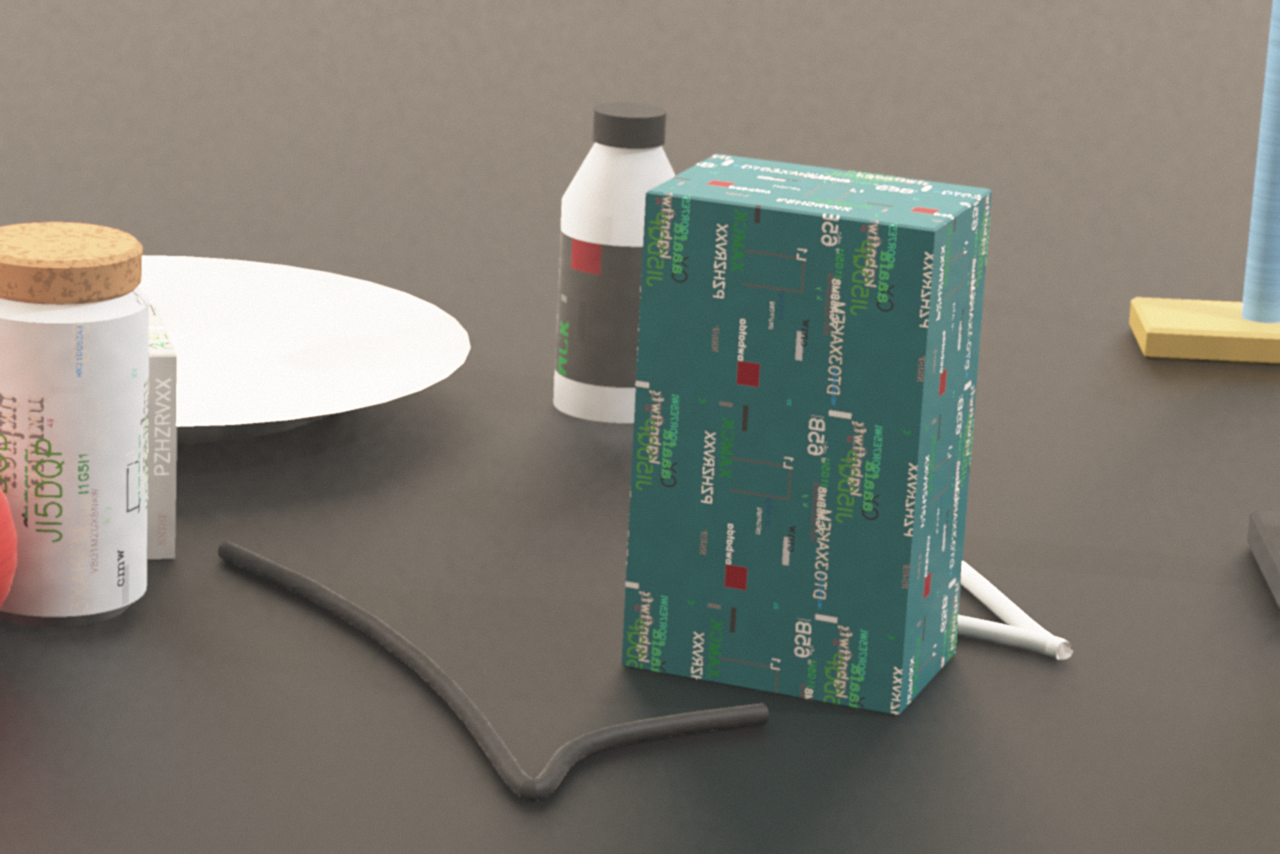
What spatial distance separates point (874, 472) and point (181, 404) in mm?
404

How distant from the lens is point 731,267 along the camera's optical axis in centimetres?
115.0

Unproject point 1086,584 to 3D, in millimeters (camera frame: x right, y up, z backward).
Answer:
(163, -57, -1308)

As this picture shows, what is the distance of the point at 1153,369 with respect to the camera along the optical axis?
1.60m

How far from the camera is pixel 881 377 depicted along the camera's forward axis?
114.1 cm

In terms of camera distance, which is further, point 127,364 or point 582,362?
point 582,362

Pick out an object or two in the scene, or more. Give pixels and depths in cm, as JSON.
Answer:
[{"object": "jar", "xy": [74, 420], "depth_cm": 118.5}, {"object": "box", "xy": [803, 429], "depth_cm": 115.5}]

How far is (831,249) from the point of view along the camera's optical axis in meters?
1.14

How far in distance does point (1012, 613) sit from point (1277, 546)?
0.12 meters

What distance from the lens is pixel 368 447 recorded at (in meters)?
1.43

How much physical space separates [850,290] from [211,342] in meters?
0.48

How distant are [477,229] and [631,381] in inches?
13.26

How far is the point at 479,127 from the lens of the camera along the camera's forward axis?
202.6cm

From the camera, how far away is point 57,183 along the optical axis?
184.1 cm

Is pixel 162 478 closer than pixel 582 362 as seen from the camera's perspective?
Yes

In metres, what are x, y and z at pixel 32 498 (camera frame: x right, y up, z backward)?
(-0.202, -0.024, -1.191)

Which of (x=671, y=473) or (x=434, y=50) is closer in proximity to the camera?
(x=671, y=473)

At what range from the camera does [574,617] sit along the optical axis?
1246 mm
